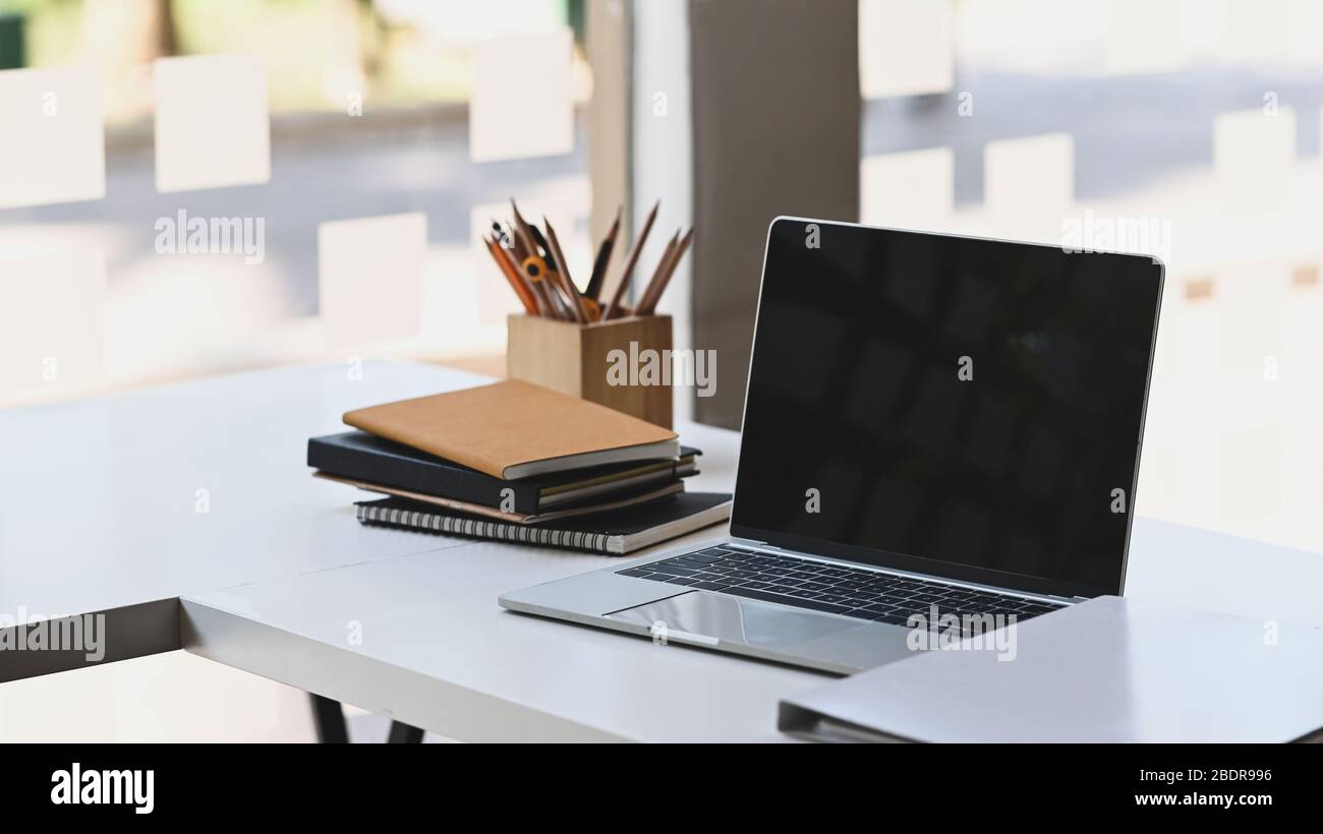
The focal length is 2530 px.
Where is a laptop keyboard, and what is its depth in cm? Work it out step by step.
Pixel: (827, 587)
Edge pixels: (617, 572), (1061, 607)
Apparent span = √((1061 − 617)² + (607 − 572)²) = 445 px
True span ≈ 25.0 cm
Distance from the camera = focal length × true span ÷ apparent span = 2530 × 25.0 ÷ 445 = 142.1 cm
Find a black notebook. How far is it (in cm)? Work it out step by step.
Pixel: (480, 484)
Edge pixels: (308, 463), (692, 473)
Apparent span = √((692 − 308)² + (473 − 463)²) = 384 px
True span ≈ 24.2 cm
Distance from the camera = focal length × true span ÷ apparent span = 2530 × 24.2 ÷ 384 = 159.4 cm
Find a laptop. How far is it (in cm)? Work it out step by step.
Pixel: (908, 450)
Edge pixels: (559, 618), (1162, 275)
Apparent span = √((1162 − 559)² + (618 − 275)²) = 694 px
True span ≈ 39.5 cm
Distance from the camera = focal length × true span ÷ apparent span = 2530 × 39.5 ÷ 694 = 144.0 cm
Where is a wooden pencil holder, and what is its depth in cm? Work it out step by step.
Pixel: (594, 361)
Edge pixels: (507, 340), (670, 379)
Apparent span = √((670 − 507)² + (379 − 340)²) = 168 px
True span ≈ 11.8 cm
Distance from the camera = focal length × true span ÷ apparent span = 2530 × 11.8 ÷ 168 = 177.7 cm
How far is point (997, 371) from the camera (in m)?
1.438
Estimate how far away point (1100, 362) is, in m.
1.401
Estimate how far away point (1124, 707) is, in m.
1.212
